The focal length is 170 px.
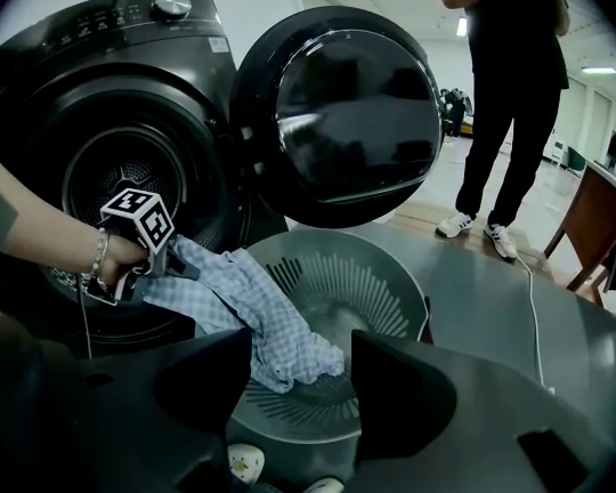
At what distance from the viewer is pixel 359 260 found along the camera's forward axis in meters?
0.332

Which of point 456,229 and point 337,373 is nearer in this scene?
point 337,373

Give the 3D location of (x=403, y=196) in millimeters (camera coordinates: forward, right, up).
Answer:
(410, 248, 129)

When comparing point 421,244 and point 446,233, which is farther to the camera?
point 446,233

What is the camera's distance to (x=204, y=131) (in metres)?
0.246

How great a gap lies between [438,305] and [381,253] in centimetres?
36.5

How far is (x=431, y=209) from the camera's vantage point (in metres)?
1.006

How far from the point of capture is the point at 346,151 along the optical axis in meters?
0.275

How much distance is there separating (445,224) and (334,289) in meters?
0.746

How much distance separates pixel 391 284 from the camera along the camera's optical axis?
278 millimetres

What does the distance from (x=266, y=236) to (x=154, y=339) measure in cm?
35.5

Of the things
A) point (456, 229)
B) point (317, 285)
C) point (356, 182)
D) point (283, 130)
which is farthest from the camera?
point (456, 229)

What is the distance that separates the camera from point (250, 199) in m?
0.367

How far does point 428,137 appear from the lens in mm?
277

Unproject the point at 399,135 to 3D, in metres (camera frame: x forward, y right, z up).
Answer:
(0.273, 0.174, 0.210)

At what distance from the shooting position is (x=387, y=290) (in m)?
0.295

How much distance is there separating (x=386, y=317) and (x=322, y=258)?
18.6 centimetres
